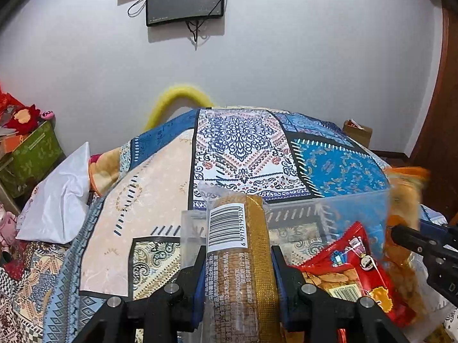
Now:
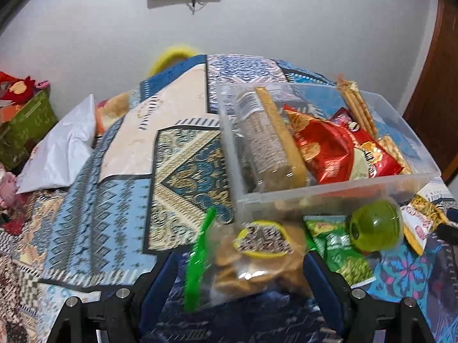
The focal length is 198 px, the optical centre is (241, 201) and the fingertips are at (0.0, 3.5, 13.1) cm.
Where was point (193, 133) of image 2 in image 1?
[170, 247]
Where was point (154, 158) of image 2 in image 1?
[130, 278]
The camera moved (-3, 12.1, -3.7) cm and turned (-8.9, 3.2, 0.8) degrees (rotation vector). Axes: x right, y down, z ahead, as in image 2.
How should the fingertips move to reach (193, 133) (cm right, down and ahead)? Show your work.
Match in image 1: (170, 247)
Lens distortion: too large to triangulate
Depth by eye ≈ 26.6 cm
Right of the camera ≈ -7.0 cm
Down from the camera ≈ -9.8 cm
From the fingertips = (right, down, depth) - fingertips = (-7.0, -9.8, 26.6) - (0.0, 3.5, 13.1) = (-7.0, -13.3, 13.5) cm
Is that point where the fingertips would close? no
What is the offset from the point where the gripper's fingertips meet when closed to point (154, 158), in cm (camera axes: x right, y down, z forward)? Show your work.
Match in image 1: (130, 278)
Lens distortion: too large to triangulate
Depth by eye ≈ 24.0 cm
Right of the camera ≈ -11.5 cm
Down from the camera ≈ -5.7 cm
From the fingertips = (right, down, depth) - fingertips = (-11.5, -5.7, 24.0) - (0.0, 3.5, 13.1) = (-11.5, -9.2, 10.9) cm
Is that point where the fingertips would close? no
